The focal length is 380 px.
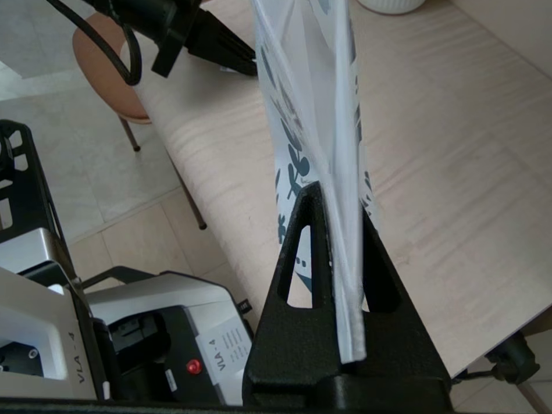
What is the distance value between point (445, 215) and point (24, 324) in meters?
0.41

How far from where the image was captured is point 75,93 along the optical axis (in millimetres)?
1577

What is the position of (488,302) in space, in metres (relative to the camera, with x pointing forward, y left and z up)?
(0.259, -0.153, -0.068)

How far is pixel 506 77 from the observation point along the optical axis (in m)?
0.36

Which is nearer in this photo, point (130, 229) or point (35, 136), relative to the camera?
point (130, 229)

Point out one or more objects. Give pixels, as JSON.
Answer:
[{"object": "bag", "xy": [316, 102]}]

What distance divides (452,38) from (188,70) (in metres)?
0.29

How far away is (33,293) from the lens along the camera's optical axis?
40.5 centimetres

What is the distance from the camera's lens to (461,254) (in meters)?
0.28

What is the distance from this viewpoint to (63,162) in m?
1.41

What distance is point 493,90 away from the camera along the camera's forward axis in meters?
0.36

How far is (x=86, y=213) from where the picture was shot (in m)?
1.29

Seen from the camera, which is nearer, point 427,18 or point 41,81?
point 427,18

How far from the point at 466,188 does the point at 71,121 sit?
5.136 feet

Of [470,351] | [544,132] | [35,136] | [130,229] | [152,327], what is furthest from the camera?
[35,136]

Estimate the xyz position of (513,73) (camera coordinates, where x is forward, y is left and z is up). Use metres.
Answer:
(0.365, -0.243, 0.136)

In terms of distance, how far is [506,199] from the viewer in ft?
0.98

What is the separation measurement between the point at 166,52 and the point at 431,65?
263 millimetres
